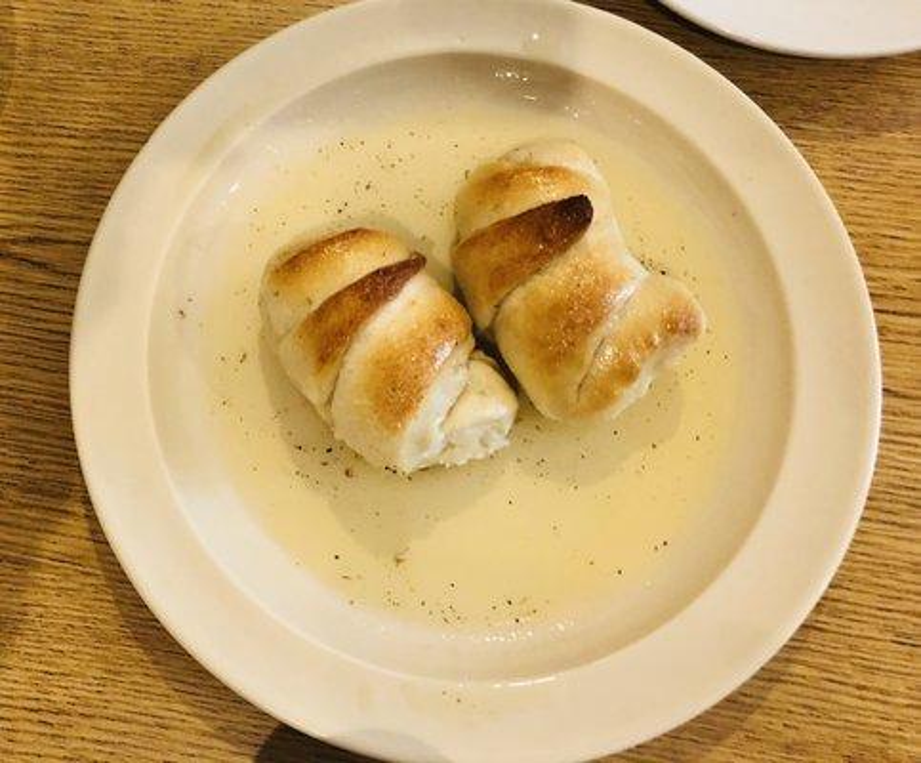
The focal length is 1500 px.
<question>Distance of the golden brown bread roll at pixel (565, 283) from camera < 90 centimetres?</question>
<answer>yes</answer>
